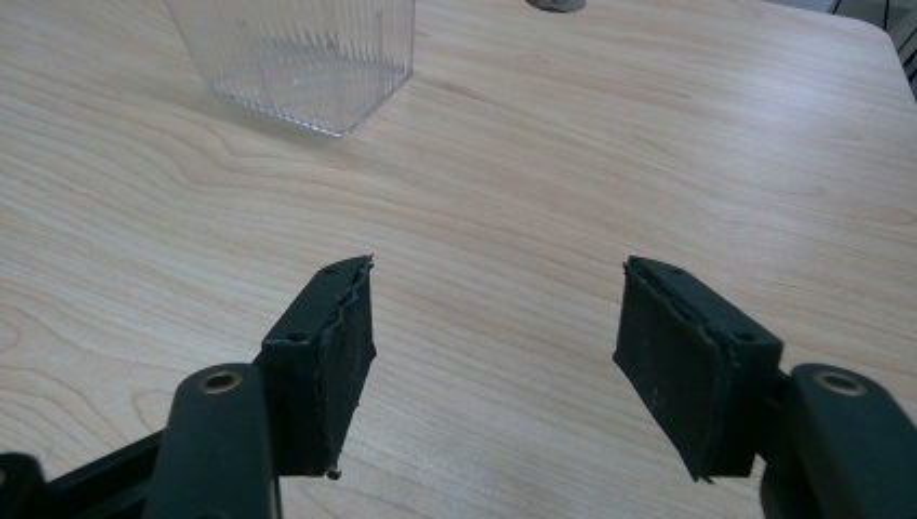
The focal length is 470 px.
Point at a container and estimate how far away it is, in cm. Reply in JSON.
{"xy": [299, 59], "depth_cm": 22.0}
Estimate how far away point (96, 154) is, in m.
0.231
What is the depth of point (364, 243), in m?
0.203
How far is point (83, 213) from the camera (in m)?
0.207
